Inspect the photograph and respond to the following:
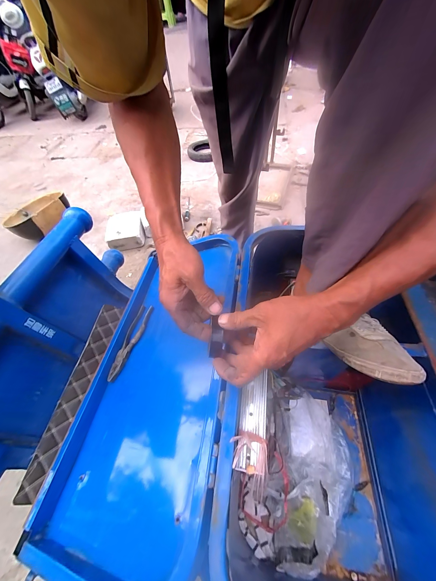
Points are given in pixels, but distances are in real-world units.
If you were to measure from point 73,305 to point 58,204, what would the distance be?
0.976 metres

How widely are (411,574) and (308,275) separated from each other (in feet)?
1.626

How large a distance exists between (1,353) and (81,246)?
30.0 cm

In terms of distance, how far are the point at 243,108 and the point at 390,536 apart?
0.872m

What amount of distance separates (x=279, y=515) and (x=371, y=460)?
22.9cm

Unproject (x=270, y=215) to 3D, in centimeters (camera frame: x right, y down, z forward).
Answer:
(32.5, -46.3, 133.5)

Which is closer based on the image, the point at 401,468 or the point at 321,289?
the point at 321,289

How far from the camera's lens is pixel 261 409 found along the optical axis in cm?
34.4

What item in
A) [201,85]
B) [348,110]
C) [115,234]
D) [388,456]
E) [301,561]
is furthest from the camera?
[115,234]

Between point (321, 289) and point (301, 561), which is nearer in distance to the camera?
point (321, 289)

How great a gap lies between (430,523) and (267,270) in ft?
1.768

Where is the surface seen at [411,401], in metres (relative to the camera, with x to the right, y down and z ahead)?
(0.330, 0.189, 0.367)

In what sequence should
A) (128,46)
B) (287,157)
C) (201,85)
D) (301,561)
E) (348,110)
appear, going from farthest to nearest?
(287,157) > (201,85) > (301,561) > (128,46) > (348,110)

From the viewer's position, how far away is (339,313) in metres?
0.235

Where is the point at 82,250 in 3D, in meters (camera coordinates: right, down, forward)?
(-0.374, -0.111, 0.595)

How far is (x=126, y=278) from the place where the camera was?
1.124 m

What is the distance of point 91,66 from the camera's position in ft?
0.800

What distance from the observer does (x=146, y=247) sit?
1226 millimetres

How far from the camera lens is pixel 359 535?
0.410 m

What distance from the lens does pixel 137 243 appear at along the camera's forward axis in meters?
1.234

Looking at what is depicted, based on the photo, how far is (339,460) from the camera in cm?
46.5

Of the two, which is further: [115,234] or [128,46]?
[115,234]

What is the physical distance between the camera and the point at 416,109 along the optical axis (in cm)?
16.5
